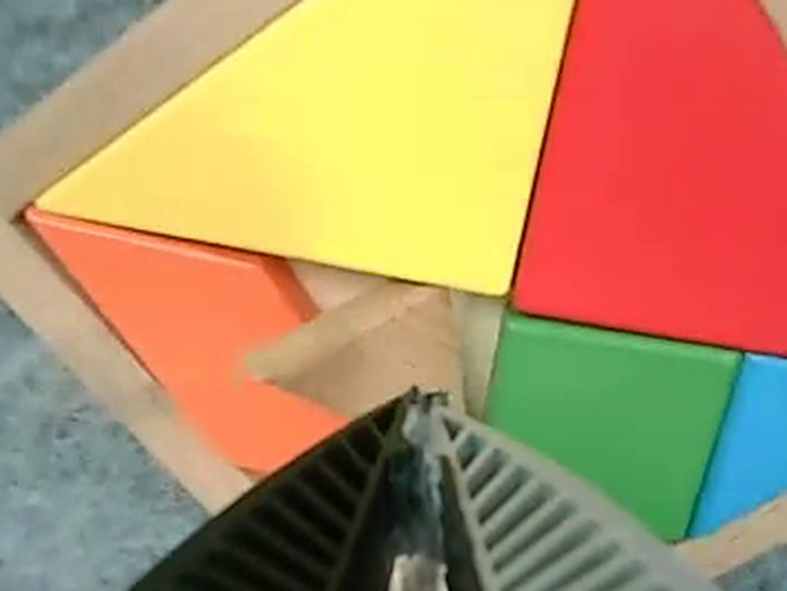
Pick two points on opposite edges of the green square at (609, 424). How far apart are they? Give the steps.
Physical span: about 3.6 cm
Opposite edges: (488, 397), (715, 448)
Span in pixels = sqrt((715 - 488)^2 + (448 - 397)^2) = 233 px
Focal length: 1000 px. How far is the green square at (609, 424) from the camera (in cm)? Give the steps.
Depth = focal length * physical span / span in pixels = 1000 * 3.6 / 233 = 15.5 cm
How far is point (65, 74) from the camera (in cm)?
14.3
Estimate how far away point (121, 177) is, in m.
0.139
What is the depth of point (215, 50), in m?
0.132
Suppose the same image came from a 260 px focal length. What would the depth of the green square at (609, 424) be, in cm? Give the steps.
Depth = focal length * physical span / span in pixels = 260 * 3.6 / 233 = 4.0 cm
